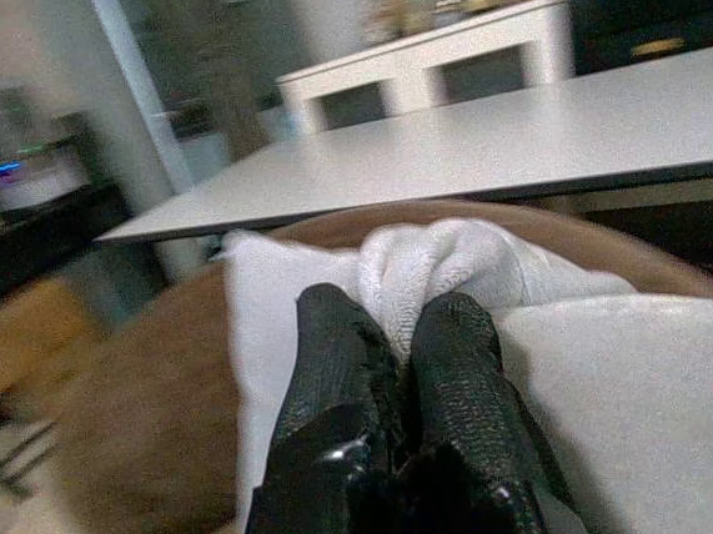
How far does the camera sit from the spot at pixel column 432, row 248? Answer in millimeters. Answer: 99 mm
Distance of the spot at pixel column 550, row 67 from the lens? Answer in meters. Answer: 1.045 m
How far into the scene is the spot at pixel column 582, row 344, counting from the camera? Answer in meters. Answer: 0.090 m
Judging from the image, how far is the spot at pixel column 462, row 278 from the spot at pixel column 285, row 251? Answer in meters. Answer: 0.045 m
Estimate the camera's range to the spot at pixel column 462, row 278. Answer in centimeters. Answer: 9.8 cm
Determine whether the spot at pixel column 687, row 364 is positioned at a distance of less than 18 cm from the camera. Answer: yes
